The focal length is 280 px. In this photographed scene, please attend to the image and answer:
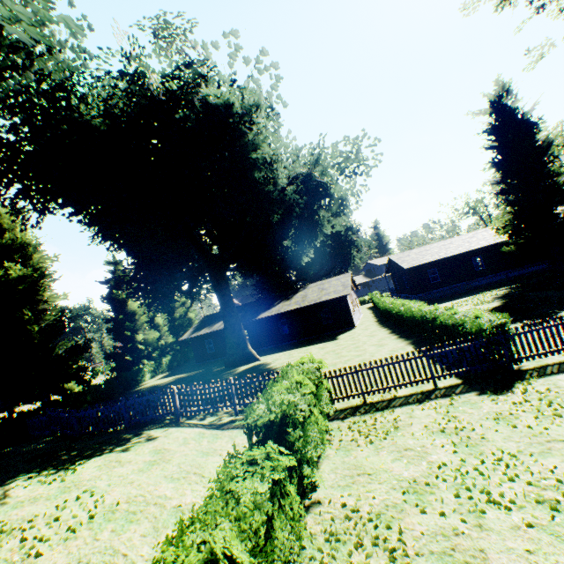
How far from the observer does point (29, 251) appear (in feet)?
102

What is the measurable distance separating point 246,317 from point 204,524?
94.9 ft

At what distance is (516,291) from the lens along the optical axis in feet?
78.6

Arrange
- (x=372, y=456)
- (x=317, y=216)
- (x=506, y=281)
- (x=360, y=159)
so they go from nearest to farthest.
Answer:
(x=372, y=456) → (x=360, y=159) → (x=317, y=216) → (x=506, y=281)

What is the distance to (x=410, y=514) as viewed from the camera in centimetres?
509

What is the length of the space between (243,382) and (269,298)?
2546 centimetres

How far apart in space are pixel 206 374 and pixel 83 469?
61.4ft

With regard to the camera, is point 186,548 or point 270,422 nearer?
point 186,548

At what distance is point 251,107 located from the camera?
18.0m

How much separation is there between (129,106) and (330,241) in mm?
34495

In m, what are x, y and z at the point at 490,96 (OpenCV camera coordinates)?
(22.00, -19.58, 29.77)

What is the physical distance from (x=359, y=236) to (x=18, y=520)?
157 ft

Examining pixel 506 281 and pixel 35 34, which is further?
pixel 506 281

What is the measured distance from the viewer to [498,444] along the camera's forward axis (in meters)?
6.22

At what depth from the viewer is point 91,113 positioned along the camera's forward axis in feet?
51.3

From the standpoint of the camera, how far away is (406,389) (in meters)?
10.5

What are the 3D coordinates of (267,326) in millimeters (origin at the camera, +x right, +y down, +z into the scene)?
(-1652, 5055, 32031)

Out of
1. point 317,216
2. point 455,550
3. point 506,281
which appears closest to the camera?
point 455,550

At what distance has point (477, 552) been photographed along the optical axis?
412 cm

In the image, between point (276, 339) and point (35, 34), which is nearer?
point (35, 34)

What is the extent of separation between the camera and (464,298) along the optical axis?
28.1 meters

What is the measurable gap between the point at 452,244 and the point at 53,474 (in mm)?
40372

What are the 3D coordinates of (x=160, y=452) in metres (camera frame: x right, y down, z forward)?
(-3.63, 5.10, 8.44)
